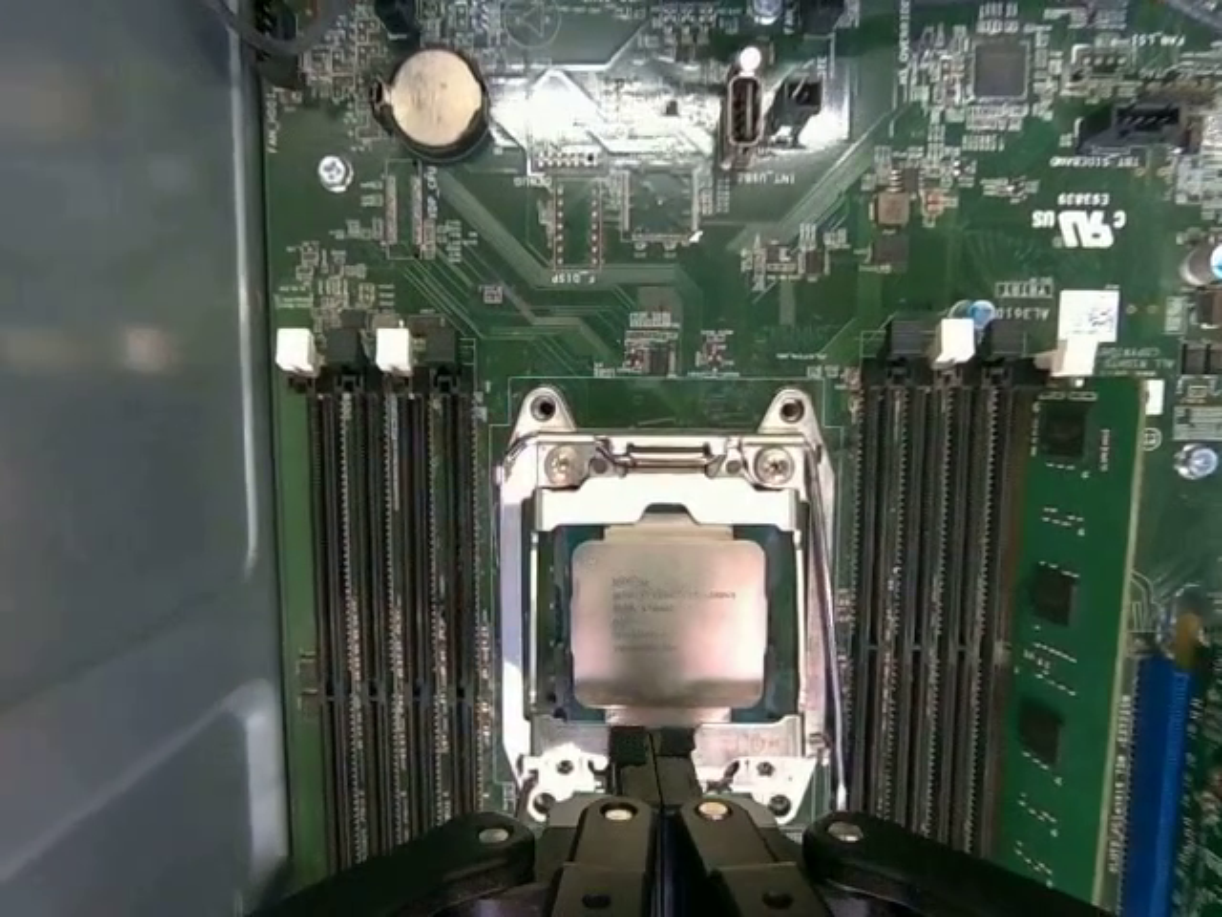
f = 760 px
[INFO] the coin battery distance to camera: 16.0 centimeters.
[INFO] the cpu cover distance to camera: 17.6 centimeters.
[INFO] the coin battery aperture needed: 2.4 centimeters.
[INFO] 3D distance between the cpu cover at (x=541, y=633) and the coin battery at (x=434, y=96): 12.0 centimeters.
